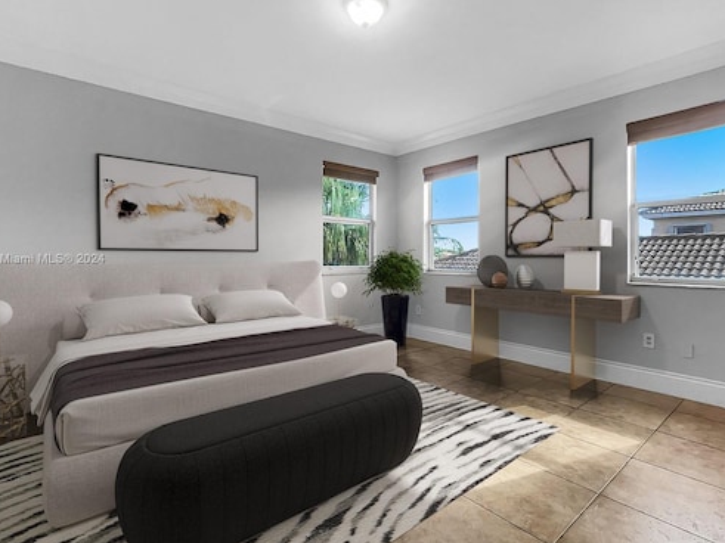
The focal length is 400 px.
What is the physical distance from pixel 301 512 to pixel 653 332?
2.92 meters

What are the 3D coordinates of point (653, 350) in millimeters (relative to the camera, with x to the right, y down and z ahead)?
(2317, 622, 3036)

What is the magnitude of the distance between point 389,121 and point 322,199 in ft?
3.75

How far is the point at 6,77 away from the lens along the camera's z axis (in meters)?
2.94

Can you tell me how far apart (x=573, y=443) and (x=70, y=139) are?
4.09 m

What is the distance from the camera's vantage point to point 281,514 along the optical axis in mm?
1594

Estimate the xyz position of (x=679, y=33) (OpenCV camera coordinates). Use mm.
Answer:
(2106, -1580, 2454)

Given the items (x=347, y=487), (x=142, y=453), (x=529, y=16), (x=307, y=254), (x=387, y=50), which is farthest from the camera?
(x=307, y=254)

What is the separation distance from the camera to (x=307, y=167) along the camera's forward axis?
445cm

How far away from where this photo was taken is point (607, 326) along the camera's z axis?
3.30 metres

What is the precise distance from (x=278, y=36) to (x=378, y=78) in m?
0.93

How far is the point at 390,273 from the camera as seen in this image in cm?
463

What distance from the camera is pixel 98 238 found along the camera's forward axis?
3327mm

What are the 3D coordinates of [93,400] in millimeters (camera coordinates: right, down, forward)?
(-1044, 502, 1660)

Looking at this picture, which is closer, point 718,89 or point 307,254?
point 718,89

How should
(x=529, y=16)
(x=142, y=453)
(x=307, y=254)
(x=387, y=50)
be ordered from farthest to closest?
(x=307, y=254), (x=387, y=50), (x=529, y=16), (x=142, y=453)

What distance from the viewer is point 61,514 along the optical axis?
1.65 m

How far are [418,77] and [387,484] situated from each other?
2967 millimetres

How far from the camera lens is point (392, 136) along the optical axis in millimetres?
4829

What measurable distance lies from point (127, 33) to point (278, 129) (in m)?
1.65

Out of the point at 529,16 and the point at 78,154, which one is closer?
the point at 529,16

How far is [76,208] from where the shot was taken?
3.23 metres
